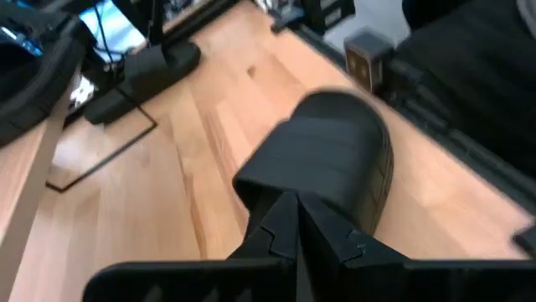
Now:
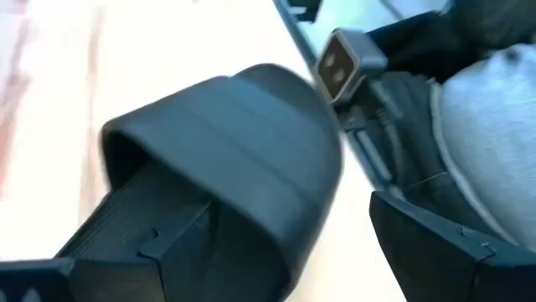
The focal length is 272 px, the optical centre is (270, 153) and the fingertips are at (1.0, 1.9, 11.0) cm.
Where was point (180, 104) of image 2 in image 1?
[264, 154]
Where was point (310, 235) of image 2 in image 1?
[365, 197]
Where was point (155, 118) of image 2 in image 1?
[254, 167]
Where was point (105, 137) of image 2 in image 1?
[234, 185]
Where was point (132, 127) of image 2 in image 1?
[244, 176]
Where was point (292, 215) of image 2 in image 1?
[346, 188]
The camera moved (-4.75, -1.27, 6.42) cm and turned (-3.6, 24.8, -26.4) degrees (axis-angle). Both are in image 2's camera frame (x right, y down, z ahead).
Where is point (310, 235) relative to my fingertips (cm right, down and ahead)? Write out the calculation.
Same point in image 1: (365, 197)
Lens distortion: small
Without the rotation = (365, 197) rotated by (3.6, -24.8, 26.4) degrees = (223, 188)
Parallax in x = 223 - 310 = -87 px
Pixels from centre = 223 - 270 = -47 px
Depth = (focal length × move right - pixels from centre × move ahead) / parallax = (272 × (-4.75) - (-47) × 6.42) / (-87) = (-1292 - (-301.74)) / (-87) = -990.26 / (-87) = 11.4 cm
Right of the camera = (x - centre x) × depth / focal length = (310 - 270) × 11.4 / 272 = 1.7 cm
Down from the camera = (y - centre y) × depth / focal length = (235 - 153) × 11.4 / 272 = 3.4 cm
From the fingertips = (right, down, depth) - fingertips = (1.7, 3.4, 11.4) - (1.0, 1.9, 11.0) = (0.7, 1.5, 0.4) cm
Between the fingers? maybe
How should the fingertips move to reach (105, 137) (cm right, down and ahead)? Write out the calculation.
Same point in image 1: (234, 185)
Lens distortion: small, but the shift is too small to rely on once the turn is undone
Estimated depth ≈ 10.7 cm
Right of the camera = (x - centre x) × depth / focal length = (105 - 270) × 10.7 / 272 = -6.5 cm
Down from the camera = (y - centre y) × depth / focal length = (137 - 153) × 10.7 / 272 = -0.6 cm
From the fingertips = (right, down, depth) - fingertips = (-6.5, -0.6, 10.7) - (1.0, 1.9, 11.0) = (-7.5, -2.5, -0.3) cm
Between the fingers? no
